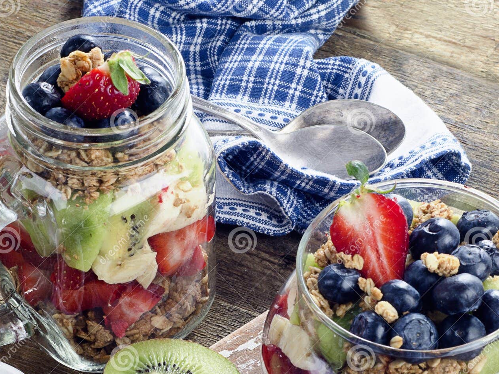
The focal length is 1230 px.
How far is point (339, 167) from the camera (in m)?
0.55
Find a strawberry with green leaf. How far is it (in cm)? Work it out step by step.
Position in the image: (371, 229)
Opposite edges: (349, 163), (389, 279)
Size in the image = sqrt((389 - 349)**2 + (279 - 163)**2) = 123 px
Physical size ~ 4.3 cm
Depth = focal length * physical size / size in the image = 1230 * 4.3 / 123 = 43.0 cm
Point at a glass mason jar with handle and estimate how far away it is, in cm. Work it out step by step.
Position in the image: (91, 215)
Opposite edges: (56, 358), (139, 26)
Size in the image = sqrt((139 - 56)**2 + (358 - 26)**2) = 342 px
Physical size ~ 12.6 cm
Depth = focal length * physical size / size in the image = 1230 * 12.6 / 342 = 45.3 cm
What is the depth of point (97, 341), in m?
0.47
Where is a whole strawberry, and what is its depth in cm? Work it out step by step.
Position in the image: (106, 88)
Opposite edges: (66, 108), (139, 69)
Size in the image = sqrt((139 - 66)**2 + (108 - 69)**2) = 83 px
Physical size ~ 2.9 cm
Depth = focal length * physical size / size in the image = 1230 * 2.9 / 83 = 43.0 cm
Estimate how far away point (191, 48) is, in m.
0.60
